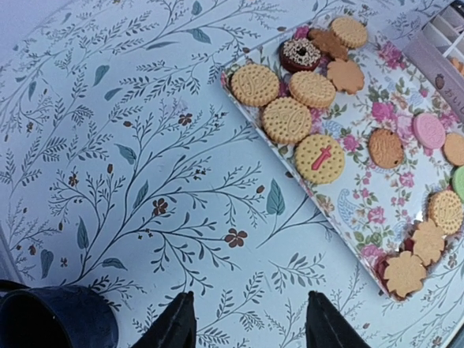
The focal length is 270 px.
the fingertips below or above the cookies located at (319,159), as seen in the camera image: below
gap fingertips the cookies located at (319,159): 17.4 centimetres
